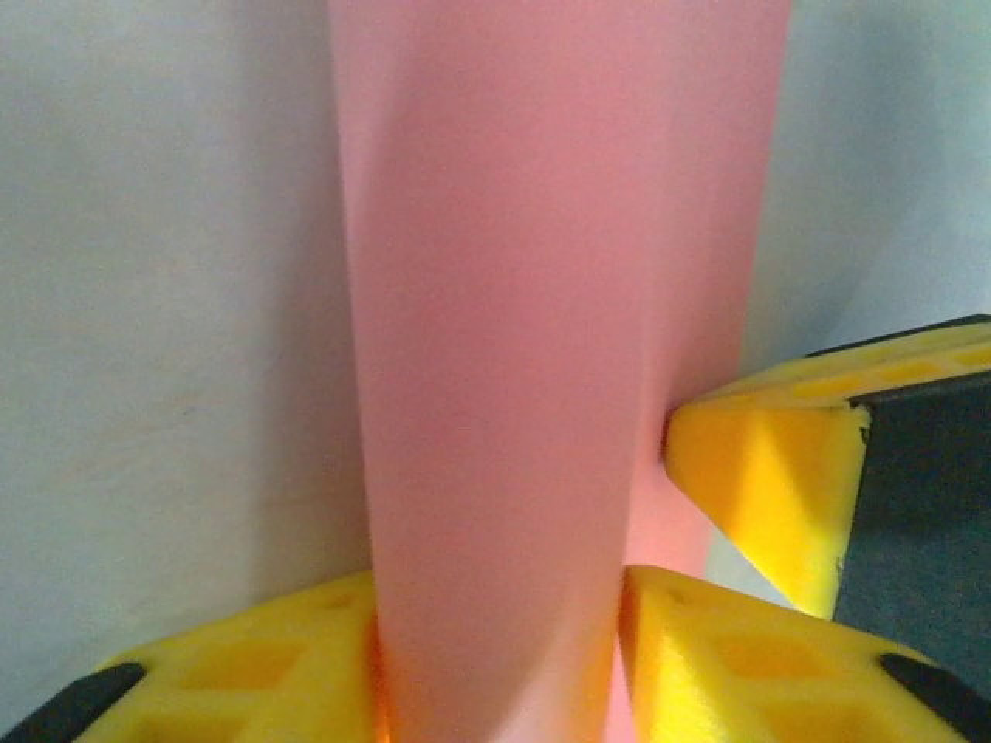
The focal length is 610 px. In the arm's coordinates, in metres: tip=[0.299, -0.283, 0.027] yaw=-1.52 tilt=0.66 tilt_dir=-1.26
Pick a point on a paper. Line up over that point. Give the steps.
Paper: at (511, 308)
Spot straight below the gripper: (506, 597)
Offset right in the image ≈ -0.009 m
Offset up in the image ≈ 0.047 m
Image right, in the arm's axes = (cos(yaw), sin(yaw)) = (cos(-1.52), sin(-1.52)) = (0.051, -0.999)
Image up, in the arm's axes = (-sin(yaw), cos(yaw)) = (0.999, 0.051)
Move = offset right · image right + offset up · image up = -0.009 · (0.051, -0.999) + 0.047 · (0.999, 0.051) = (0.046, 0.011) m
Goal = tip + move = (0.299, -0.283) + (0.046, 0.011) = (0.345, -0.272) m
Length of the move = √(0.046² + 0.011²) = 0.047 m
Already lined up (within 0.02 m)? 0.047 ≥ 0.02, so no
